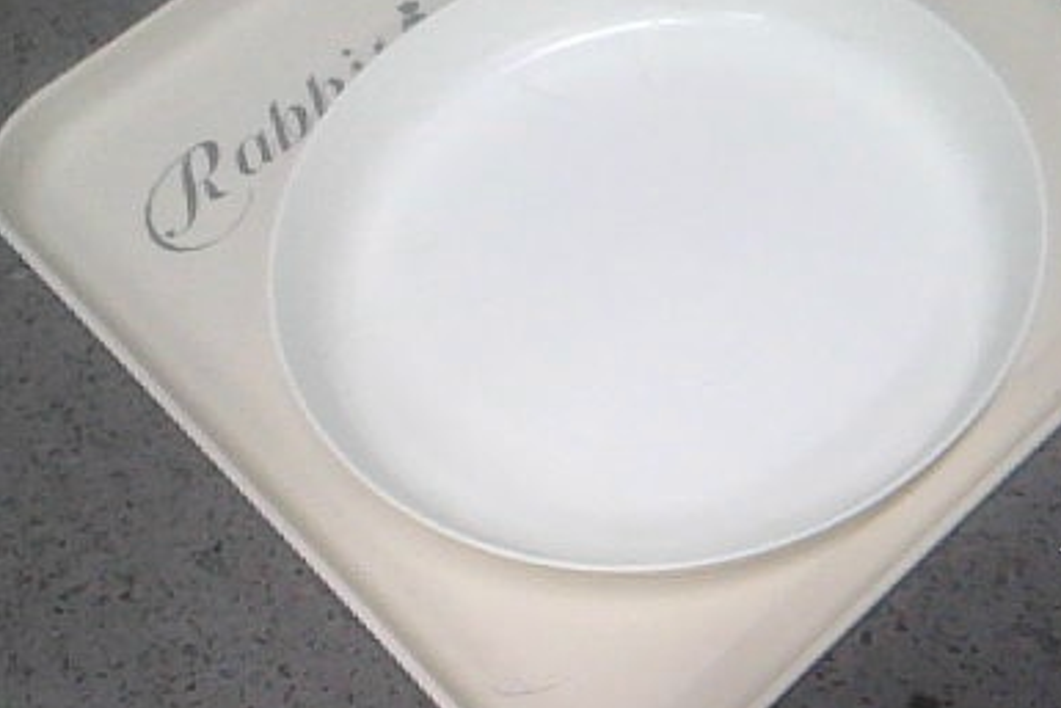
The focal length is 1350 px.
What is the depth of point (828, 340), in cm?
32.3
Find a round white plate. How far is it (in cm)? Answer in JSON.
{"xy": [662, 246], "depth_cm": 34.1}
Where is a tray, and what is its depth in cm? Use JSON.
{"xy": [136, 177], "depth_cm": 37.4}
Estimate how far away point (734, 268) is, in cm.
33.5
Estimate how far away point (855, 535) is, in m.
0.30
